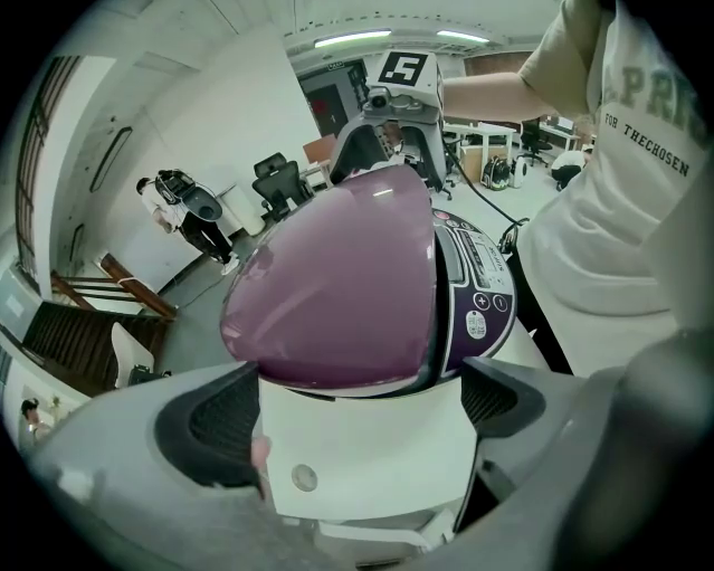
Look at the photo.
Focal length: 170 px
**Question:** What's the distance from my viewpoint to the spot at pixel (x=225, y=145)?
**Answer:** 1427 mm.

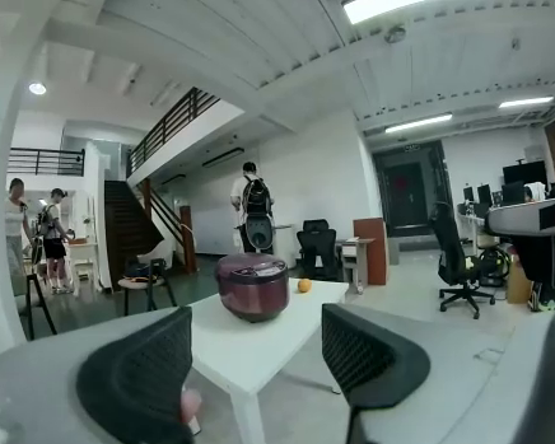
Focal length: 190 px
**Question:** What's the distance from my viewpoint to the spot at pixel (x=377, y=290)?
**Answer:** 2497 mm.

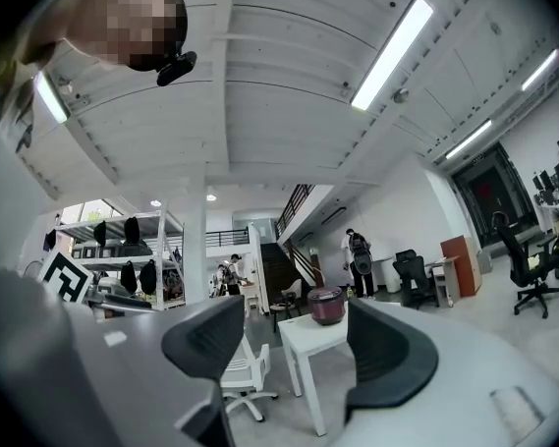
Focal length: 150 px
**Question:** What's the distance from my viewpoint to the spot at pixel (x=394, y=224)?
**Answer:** 2637 mm.

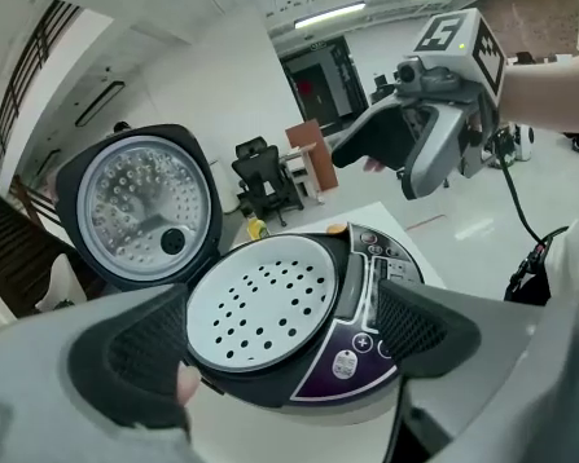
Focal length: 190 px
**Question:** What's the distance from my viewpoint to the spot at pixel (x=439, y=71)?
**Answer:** 114 mm.

